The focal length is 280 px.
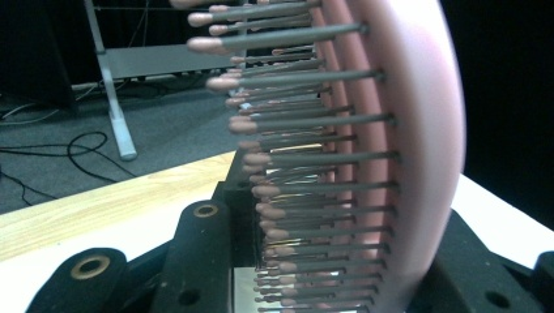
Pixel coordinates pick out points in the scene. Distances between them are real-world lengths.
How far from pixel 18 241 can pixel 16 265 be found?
52 millimetres

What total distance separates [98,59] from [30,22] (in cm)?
26.0

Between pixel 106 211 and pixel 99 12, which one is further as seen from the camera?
pixel 99 12

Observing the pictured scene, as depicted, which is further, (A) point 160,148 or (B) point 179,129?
(B) point 179,129

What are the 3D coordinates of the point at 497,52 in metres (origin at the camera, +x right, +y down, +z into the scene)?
(0.602, -0.285, 0.770)

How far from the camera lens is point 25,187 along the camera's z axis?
1135 millimetres

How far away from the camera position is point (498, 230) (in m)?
0.414

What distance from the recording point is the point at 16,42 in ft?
4.072

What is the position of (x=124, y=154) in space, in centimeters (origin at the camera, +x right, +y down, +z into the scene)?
(-71.6, -1.1, 132.8)

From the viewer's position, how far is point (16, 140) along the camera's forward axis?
1339 millimetres

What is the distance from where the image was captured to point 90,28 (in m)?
1.266

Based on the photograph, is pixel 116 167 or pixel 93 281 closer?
pixel 93 281

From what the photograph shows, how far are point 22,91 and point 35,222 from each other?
1472mm

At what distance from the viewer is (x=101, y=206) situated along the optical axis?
0.388 metres

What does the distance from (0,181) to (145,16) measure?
1038mm

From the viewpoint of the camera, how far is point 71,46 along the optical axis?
1.545 meters

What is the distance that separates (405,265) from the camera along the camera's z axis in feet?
0.206

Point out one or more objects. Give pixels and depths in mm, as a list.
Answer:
- hairbrush (418,131): 48 mm
